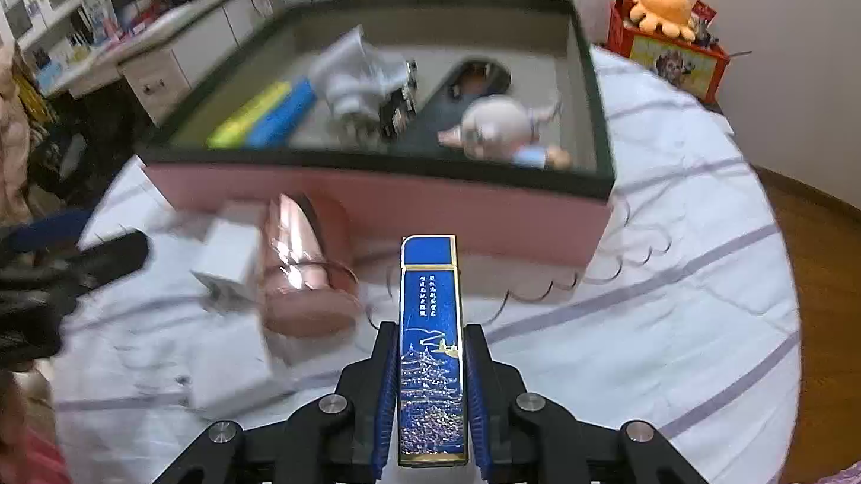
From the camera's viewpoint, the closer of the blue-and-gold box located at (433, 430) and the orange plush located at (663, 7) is the blue-and-gold box.
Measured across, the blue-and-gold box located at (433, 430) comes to 1.8 cm.
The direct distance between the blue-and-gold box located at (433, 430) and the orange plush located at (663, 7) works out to 102.6 cm.
